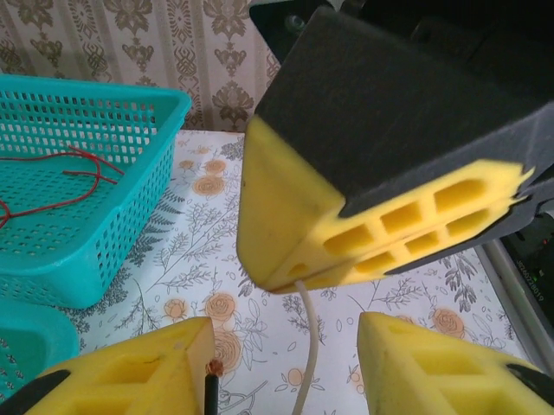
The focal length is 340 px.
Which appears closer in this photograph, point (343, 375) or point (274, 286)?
point (274, 286)

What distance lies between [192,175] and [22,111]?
0.218 m

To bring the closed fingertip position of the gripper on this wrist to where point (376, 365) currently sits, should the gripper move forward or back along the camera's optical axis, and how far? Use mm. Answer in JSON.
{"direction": "back", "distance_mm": 17}

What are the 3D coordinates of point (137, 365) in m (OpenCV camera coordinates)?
(-0.032, 0.035, 0.074)

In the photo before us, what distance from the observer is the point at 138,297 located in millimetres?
303

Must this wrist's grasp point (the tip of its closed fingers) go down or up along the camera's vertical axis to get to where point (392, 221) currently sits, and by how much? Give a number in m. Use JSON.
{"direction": "up", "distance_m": 0.031}

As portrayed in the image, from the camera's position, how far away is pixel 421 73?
61mm

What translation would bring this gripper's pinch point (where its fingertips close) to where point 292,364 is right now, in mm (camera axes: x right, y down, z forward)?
(8, 89, 171)

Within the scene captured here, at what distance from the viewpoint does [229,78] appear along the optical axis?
0.529 metres

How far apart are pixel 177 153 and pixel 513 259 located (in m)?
0.428

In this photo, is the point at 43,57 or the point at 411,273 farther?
the point at 43,57

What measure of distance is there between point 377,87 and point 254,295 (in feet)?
0.885

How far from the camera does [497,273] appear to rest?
337mm

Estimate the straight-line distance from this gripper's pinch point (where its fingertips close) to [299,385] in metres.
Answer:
0.188

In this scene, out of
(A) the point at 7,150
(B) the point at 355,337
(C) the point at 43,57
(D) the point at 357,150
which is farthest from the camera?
(C) the point at 43,57

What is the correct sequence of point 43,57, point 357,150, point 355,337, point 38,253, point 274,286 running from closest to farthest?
point 357,150, point 274,286, point 355,337, point 38,253, point 43,57

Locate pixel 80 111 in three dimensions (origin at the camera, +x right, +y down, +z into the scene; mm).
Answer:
(-241, -116, 402)

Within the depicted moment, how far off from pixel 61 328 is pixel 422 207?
0.602 feet

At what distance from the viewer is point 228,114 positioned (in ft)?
1.875

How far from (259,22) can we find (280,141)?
9.4 cm

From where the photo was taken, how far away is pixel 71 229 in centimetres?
35.6

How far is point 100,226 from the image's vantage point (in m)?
0.224

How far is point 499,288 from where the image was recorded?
325 millimetres

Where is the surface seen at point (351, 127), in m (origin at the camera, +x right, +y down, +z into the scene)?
(0.013, -0.015, 0.064)

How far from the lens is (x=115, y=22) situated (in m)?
0.484

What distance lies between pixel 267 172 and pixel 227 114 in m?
0.528
